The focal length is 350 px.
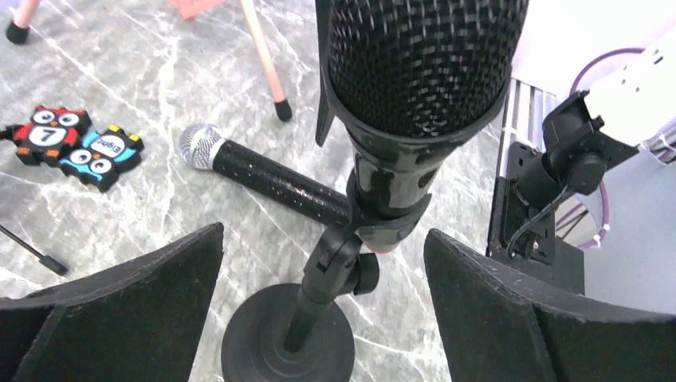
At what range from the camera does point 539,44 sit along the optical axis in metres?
0.594

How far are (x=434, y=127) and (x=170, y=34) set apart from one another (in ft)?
1.764

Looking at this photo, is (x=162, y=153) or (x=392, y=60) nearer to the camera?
(x=392, y=60)

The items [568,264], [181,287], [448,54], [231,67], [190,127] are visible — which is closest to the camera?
[448,54]

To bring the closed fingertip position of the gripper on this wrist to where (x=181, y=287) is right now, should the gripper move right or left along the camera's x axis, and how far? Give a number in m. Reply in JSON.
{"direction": "left", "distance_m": 0.043}

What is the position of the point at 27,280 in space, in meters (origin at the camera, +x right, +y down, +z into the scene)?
(-0.264, 0.075, 0.290)

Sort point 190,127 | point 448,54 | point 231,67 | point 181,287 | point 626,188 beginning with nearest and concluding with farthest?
point 448,54
point 181,287
point 190,127
point 231,67
point 626,188

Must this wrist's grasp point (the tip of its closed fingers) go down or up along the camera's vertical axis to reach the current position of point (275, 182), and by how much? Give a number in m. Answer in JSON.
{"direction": "up", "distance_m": 0.028}

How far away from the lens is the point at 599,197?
513mm

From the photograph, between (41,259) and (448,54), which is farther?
(41,259)

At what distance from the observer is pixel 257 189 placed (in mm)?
367

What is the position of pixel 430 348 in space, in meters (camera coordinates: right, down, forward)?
(0.091, 0.153, 0.335)

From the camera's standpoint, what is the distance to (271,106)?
0.472m

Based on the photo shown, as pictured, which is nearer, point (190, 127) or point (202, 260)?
point (202, 260)

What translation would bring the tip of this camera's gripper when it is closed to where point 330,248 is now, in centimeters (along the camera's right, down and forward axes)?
(0.3, 1.2, 3.5)

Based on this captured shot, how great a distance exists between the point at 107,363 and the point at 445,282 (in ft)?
0.327

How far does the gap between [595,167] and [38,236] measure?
551 mm

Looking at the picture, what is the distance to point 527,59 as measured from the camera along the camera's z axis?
0.624m

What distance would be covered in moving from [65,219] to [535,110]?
27.63 inches

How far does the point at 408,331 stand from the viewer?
1.116 feet

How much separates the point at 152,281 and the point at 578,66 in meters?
0.731

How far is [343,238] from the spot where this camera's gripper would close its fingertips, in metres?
0.037

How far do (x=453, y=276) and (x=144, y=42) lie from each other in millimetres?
543

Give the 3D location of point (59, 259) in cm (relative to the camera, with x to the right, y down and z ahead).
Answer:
(-25.0, 5.9, 30.6)

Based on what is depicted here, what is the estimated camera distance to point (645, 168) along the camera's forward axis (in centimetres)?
58.7

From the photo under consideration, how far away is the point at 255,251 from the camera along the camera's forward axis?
350mm

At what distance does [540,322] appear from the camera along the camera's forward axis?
6.5 cm
